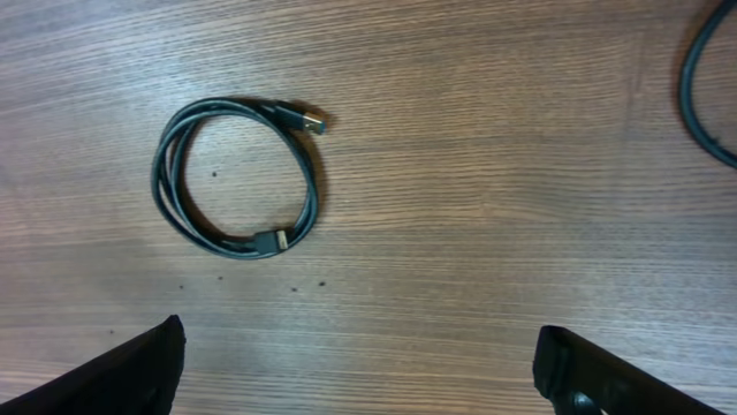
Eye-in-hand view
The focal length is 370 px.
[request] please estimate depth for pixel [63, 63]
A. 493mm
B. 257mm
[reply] B.
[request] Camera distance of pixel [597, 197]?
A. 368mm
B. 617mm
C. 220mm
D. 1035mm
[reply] C.
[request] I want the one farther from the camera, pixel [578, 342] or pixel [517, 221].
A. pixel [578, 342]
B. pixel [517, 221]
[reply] B.
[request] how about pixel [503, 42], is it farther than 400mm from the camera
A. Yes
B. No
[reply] B.
